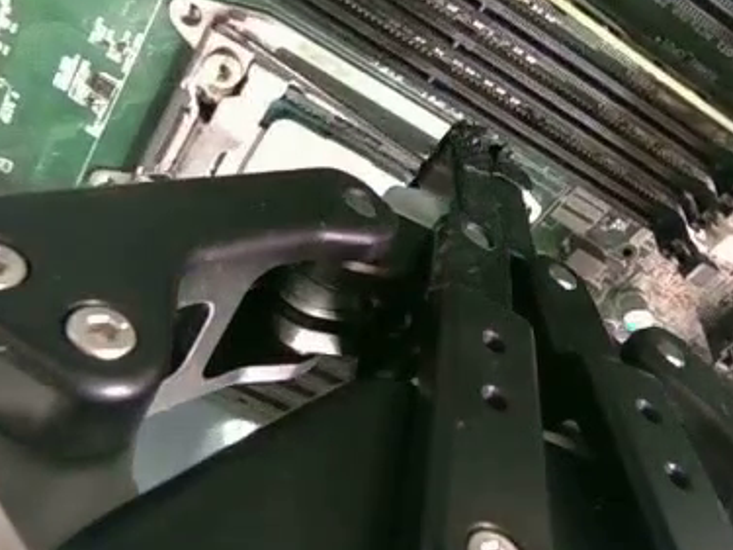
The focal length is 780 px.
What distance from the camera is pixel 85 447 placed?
0.07 m

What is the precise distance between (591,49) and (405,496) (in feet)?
0.42

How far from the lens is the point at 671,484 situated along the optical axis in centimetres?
7.9

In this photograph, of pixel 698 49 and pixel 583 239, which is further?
pixel 583 239

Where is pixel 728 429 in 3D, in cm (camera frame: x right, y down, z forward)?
(4.8, 2.1, 10.1)

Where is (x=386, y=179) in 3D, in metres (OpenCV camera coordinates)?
(0.005, -0.023, 0.188)

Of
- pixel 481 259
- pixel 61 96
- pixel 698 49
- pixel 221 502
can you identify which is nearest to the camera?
pixel 221 502

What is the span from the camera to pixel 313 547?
0.218 ft

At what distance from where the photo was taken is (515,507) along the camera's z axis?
0.07 metres

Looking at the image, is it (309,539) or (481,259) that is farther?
(481,259)

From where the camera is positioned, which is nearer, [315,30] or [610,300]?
[315,30]

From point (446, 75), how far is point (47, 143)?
10.5 cm

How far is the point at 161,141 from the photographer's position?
0.19 metres

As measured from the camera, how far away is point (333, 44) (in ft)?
0.58

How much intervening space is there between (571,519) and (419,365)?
23 mm

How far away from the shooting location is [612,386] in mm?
93

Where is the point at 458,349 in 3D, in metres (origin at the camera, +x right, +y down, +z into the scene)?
(0.010, 0.008, 0.087)

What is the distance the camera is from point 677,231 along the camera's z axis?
187 millimetres

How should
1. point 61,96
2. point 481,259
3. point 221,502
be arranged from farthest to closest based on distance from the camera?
point 61,96
point 481,259
point 221,502

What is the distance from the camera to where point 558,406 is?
0.10 metres

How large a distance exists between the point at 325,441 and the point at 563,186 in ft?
0.44

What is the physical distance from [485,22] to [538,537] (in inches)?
4.94
